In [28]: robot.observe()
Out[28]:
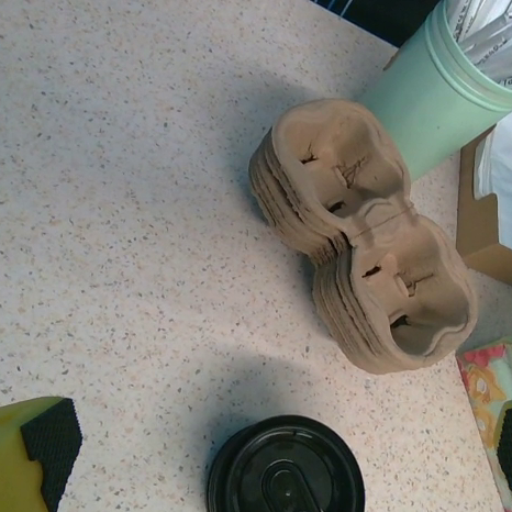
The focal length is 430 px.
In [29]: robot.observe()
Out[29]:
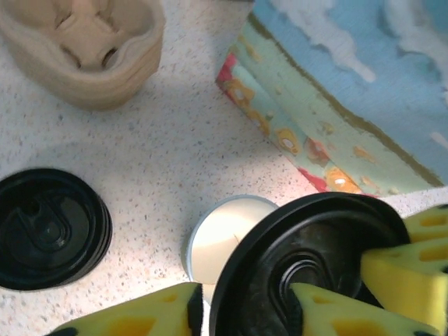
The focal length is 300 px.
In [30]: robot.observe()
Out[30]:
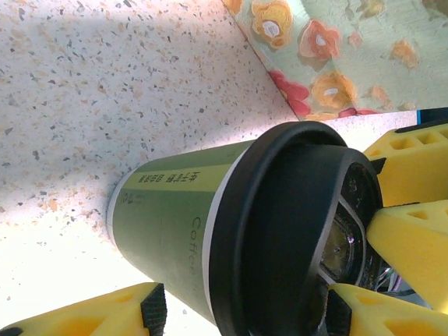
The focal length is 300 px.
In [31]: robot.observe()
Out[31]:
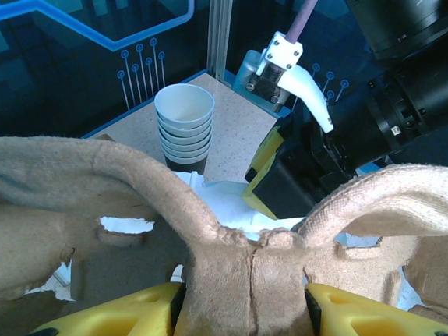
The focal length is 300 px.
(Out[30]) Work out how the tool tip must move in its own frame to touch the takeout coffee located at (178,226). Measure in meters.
left: 0.023 m, up: 0.012 m and forward: 0.020 m
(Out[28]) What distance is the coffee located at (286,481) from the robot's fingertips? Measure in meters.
0.211 m
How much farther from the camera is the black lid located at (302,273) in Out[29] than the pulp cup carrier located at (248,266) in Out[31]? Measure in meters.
0.055 m
